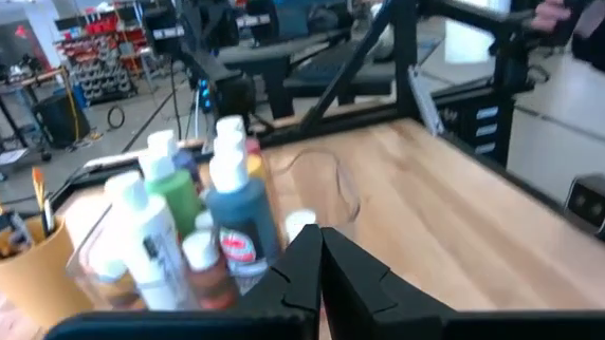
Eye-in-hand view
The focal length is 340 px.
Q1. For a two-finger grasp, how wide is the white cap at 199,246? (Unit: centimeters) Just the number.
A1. 2.5

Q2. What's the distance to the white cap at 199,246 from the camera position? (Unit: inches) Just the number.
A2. 11.1

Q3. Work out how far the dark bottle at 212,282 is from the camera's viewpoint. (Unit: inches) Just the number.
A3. 11.6

